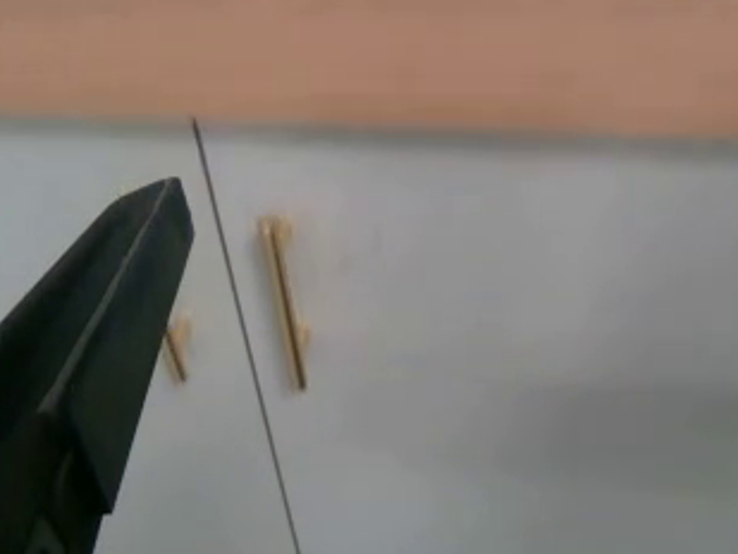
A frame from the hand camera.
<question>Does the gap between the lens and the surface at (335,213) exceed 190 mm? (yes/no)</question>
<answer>yes</answer>
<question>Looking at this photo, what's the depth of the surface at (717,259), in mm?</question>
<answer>424 mm</answer>
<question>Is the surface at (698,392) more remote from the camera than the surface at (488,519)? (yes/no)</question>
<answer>no</answer>
